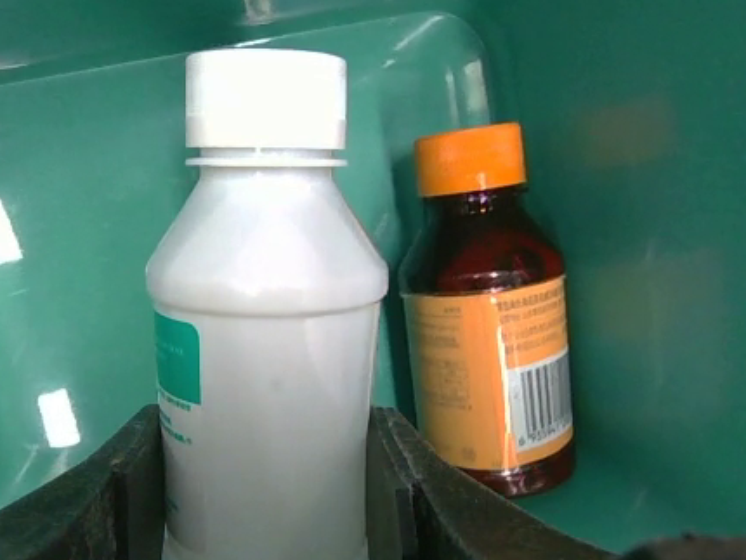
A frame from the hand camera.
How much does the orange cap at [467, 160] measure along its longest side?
approximately 2.7 cm
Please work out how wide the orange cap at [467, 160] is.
approximately 1.5 cm
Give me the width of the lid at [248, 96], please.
approximately 1.5 cm
